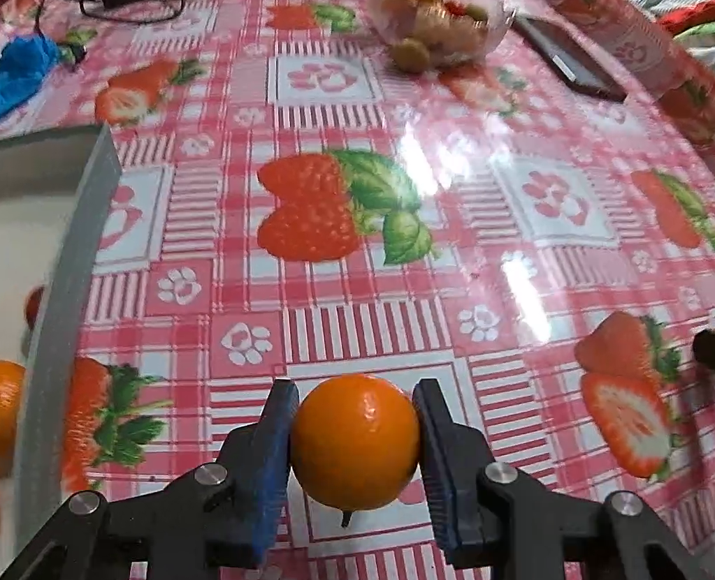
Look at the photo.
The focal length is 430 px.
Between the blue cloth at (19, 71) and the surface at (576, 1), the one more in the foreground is the blue cloth at (19, 71).
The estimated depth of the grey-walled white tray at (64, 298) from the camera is 0.14m.
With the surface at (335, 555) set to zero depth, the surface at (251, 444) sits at -0.04m.
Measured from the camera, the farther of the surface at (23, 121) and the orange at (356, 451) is the surface at (23, 121).
